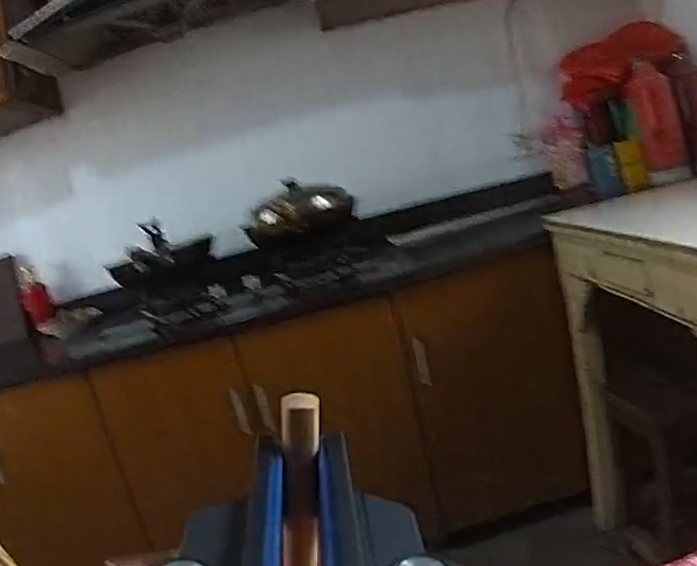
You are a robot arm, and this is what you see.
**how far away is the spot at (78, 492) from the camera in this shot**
138.6 cm.

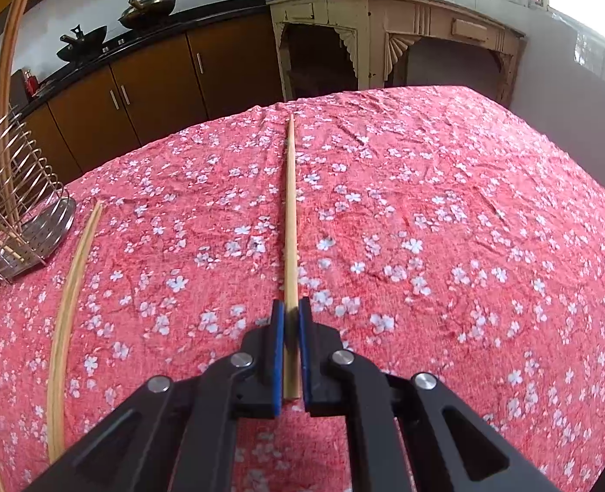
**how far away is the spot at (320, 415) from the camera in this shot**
6.8 cm.

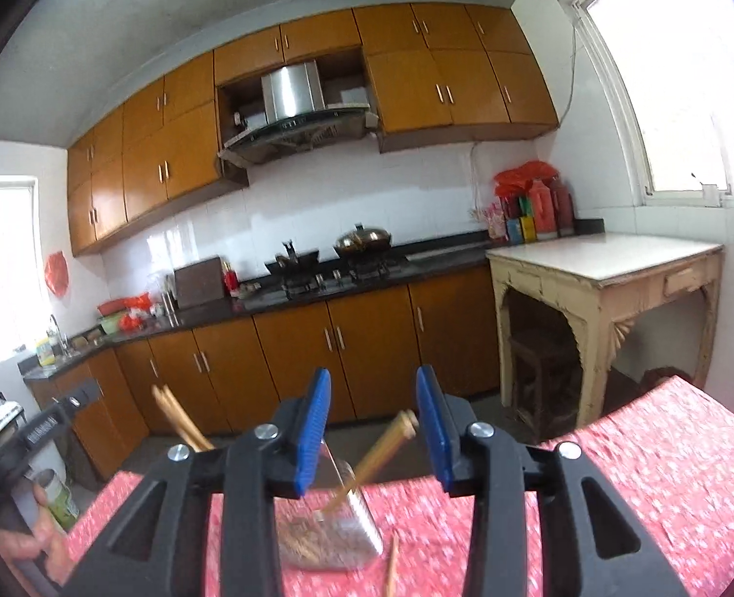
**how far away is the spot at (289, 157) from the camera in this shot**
166.0 cm.

